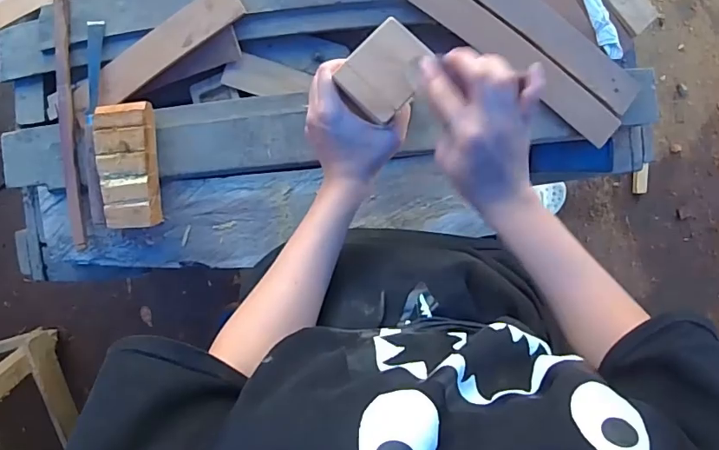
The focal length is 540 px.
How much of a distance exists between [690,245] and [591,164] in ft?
3.368

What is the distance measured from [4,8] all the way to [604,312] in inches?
33.02

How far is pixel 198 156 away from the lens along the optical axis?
0.651 meters

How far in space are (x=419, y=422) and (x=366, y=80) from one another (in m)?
0.295

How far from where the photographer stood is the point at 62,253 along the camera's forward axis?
0.670 metres

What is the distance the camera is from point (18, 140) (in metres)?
0.631

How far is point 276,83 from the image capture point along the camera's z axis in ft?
2.184

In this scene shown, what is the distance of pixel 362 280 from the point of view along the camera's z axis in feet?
1.491

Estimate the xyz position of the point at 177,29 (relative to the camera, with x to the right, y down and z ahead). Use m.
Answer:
(-0.230, -0.240, 0.610)

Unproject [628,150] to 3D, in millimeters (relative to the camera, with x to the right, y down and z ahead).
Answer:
(413, -106, 739)

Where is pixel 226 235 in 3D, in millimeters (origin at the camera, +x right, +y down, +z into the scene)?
(-170, 15, 671)

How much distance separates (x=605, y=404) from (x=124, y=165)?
22.17 inches

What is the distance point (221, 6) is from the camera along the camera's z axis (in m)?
0.608

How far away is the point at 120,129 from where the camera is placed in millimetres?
593

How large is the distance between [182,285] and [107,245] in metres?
0.705

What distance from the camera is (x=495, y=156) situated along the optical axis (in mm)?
412

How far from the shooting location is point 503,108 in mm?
403
